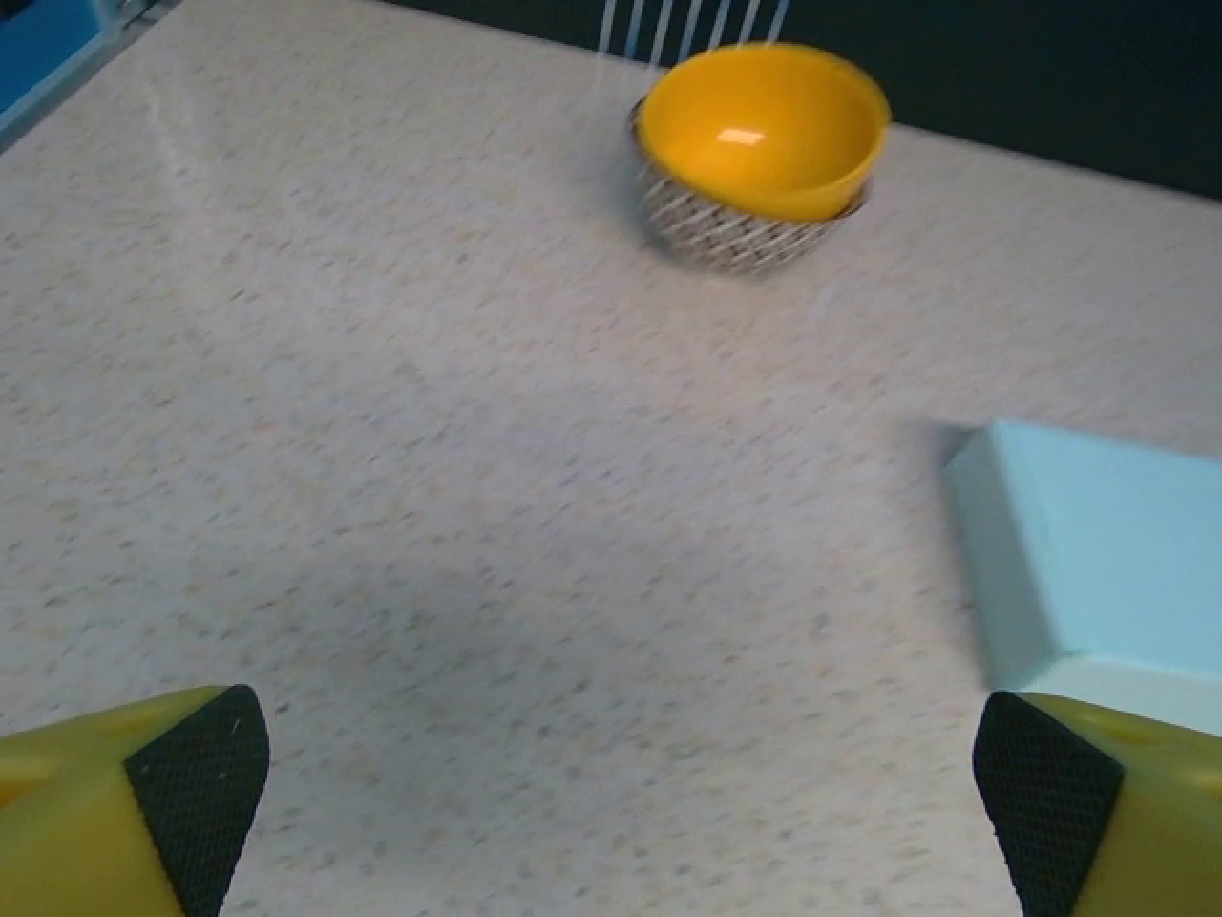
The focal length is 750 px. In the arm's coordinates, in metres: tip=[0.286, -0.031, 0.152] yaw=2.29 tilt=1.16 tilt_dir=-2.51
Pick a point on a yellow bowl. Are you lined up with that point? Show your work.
Yellow bowl: pixel (770, 128)
Where the gripper would land if lowered vertically: (522, 903)
Offset right in the image ≈ 0.093 m
Offset up in the image ≈ 0.336 m
Image right, in the arm's axes = (cos(yaw), sin(yaw)) = (cos(2.29), sin(2.29)) = (-0.659, 0.752)
Image up, in the arm's axes = (-sin(yaw), cos(yaw)) = (-0.752, -0.659)
Move = offset right · image right + offset up · image up = 0.093 · (-0.659, 0.752) + 0.336 · (-0.752, -0.659) = (-0.314, -0.151) m
New position = tip + move = (0.286, -0.031) + (-0.314, -0.151) = (-0.028, -0.182) m
Length of the move = √((-0.314)² + (-0.151)²) = 0.348 m
Lined up (within 0.02 m)? 0.348 ≥ 0.02, so no
